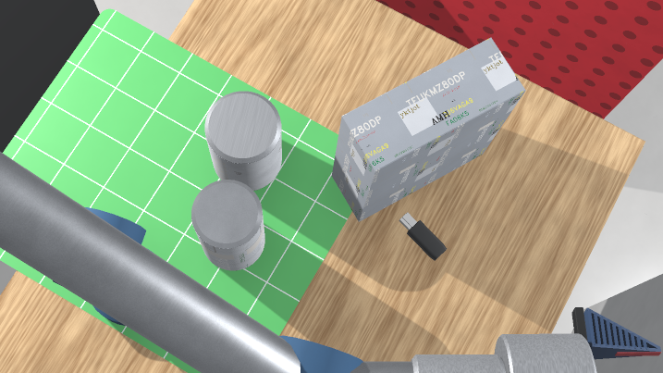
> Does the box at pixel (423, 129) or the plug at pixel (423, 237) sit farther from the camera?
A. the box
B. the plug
B. the plug
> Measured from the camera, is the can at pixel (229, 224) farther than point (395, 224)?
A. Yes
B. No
B. No
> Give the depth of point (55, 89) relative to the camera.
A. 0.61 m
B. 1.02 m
B. 1.02 m
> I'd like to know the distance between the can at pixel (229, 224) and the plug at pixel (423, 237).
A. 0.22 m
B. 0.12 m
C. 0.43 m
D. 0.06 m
A. 0.22 m
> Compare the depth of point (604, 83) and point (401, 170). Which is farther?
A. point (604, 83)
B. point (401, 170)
A. point (604, 83)
